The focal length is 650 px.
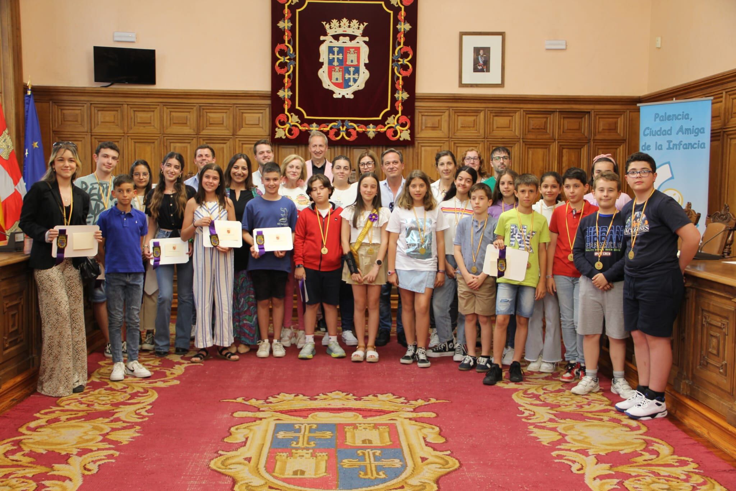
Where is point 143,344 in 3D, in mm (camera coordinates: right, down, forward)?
(-1738, 761, 5027)

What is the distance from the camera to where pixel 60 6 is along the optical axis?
7.86 meters

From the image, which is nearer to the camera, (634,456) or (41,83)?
(634,456)

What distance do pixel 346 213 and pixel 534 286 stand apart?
4.72 feet

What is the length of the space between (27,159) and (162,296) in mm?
3718

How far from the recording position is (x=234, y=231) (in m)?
4.61

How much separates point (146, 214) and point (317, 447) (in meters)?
2.55

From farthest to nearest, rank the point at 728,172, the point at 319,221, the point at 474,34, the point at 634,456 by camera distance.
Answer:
the point at 474,34, the point at 728,172, the point at 319,221, the point at 634,456

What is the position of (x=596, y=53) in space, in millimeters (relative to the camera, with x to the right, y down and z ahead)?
(2897, -2426, 8234)

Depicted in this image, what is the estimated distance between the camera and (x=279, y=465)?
112 inches

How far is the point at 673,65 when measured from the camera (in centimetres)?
760

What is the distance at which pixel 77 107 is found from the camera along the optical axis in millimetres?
8008

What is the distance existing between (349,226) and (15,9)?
510 cm

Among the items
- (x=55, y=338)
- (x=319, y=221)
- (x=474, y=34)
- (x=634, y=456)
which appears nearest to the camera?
(x=634, y=456)

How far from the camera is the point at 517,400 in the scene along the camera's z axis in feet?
12.5

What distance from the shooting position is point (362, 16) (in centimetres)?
809

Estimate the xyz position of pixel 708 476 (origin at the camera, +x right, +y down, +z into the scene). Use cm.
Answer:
(145, 99, 278)

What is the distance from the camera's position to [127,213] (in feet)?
14.0

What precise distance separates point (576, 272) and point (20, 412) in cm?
338

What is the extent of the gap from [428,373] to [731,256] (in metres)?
2.64

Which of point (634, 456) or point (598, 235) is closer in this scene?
point (634, 456)

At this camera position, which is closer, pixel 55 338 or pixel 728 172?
pixel 55 338

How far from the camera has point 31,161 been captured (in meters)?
7.36
